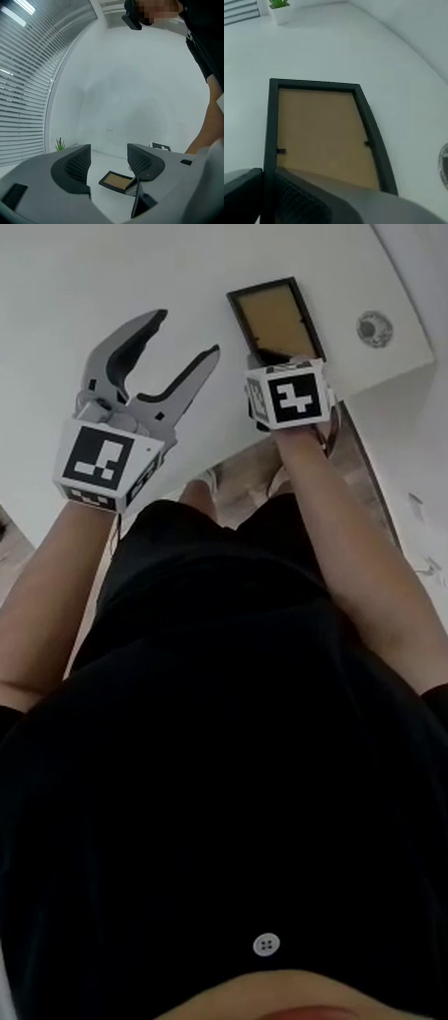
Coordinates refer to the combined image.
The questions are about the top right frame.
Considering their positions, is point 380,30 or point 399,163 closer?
point 399,163

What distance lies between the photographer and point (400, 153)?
0.206m

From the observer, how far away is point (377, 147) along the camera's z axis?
156mm

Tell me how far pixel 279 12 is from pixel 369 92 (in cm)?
28.6

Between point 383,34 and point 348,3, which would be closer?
point 383,34

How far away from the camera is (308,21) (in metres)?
0.367

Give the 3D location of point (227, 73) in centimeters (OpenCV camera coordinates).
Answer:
(-20.3, -7.3, 22.6)

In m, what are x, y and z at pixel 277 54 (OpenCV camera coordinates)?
(-0.112, -0.117, 0.274)

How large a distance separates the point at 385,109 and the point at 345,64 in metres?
0.106

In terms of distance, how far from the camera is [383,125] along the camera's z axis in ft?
0.739

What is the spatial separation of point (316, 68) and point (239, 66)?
0.507ft

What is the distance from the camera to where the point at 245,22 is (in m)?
0.354

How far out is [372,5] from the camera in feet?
1.293

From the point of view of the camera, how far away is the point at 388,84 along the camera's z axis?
0.272 metres

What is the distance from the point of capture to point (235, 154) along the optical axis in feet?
0.516

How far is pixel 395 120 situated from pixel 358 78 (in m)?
0.090

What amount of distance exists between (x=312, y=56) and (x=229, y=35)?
0.261m

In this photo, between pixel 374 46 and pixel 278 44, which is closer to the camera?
pixel 278 44

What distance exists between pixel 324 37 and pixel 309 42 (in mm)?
40

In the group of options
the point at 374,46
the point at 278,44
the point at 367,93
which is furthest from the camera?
the point at 374,46

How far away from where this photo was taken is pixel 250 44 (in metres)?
0.284

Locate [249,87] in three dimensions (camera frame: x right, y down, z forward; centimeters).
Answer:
(-14.2, -4.0, 21.8)

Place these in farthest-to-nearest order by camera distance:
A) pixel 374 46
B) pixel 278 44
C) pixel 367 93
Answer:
pixel 374 46 → pixel 278 44 → pixel 367 93
